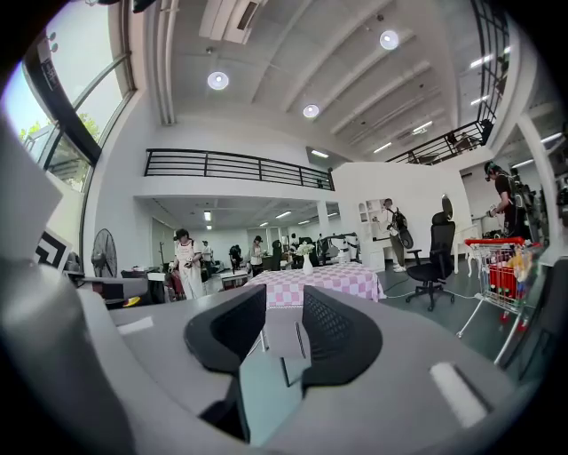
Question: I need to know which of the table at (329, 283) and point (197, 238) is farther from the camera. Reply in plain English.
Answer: Between the table at (329, 283) and point (197, 238), the more distant from the lens is point (197, 238).

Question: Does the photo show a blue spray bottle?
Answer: no

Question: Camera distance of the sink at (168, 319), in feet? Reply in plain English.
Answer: I can't tell, because I don't see any sink.

